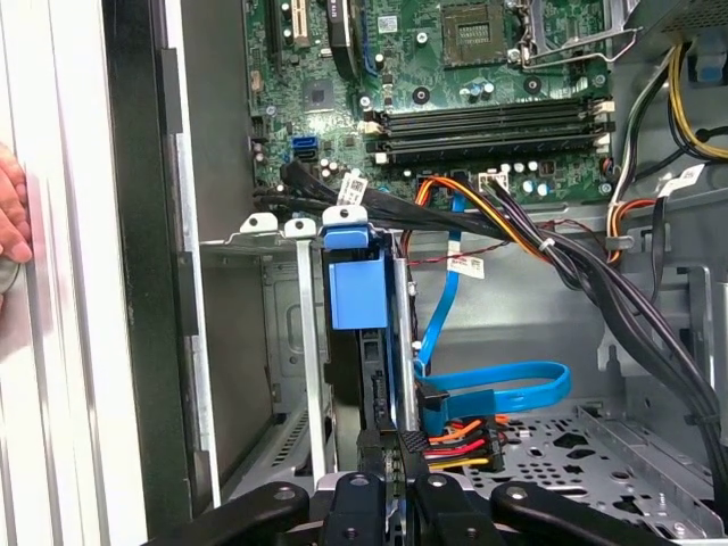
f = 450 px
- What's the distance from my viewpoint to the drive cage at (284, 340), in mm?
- Depth: 336 millimetres.
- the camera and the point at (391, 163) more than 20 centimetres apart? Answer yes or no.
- Yes
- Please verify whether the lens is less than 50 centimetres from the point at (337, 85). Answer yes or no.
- Yes
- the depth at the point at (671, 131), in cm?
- It's roughly 27.8 centimetres from the lens.
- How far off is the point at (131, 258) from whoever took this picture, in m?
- It's 0.165 metres away.
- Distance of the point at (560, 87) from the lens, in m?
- I'd estimate 0.303 metres.
